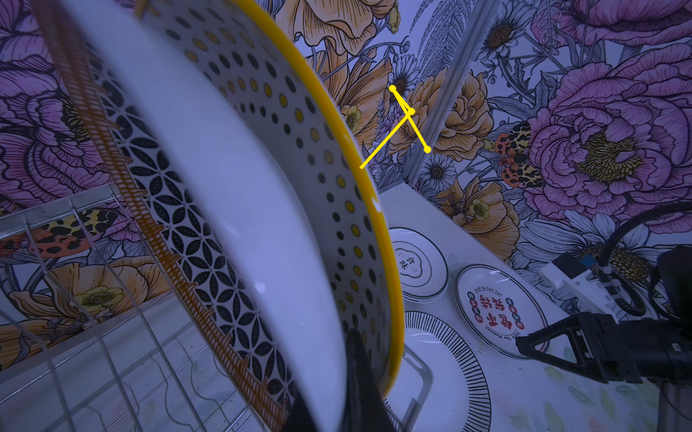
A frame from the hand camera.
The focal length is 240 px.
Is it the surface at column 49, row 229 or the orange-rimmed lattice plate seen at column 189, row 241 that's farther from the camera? surface at column 49, row 229
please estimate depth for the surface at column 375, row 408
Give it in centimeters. 6.1
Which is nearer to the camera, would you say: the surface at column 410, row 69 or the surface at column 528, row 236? surface at column 410, row 69
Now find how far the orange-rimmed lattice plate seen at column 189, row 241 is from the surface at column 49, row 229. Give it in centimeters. 26.7
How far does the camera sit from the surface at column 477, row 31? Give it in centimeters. 59.3
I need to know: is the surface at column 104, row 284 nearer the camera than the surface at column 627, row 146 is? Yes
